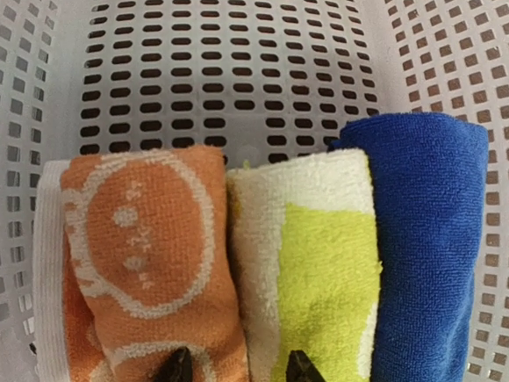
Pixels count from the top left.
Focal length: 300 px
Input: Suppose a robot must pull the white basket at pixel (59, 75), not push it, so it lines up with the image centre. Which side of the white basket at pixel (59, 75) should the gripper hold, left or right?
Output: right
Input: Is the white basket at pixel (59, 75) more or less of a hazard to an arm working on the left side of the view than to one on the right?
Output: more
